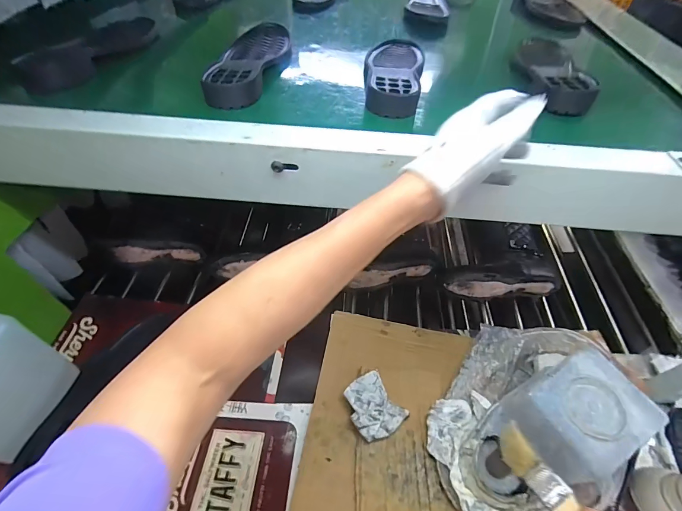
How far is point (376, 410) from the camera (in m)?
0.46
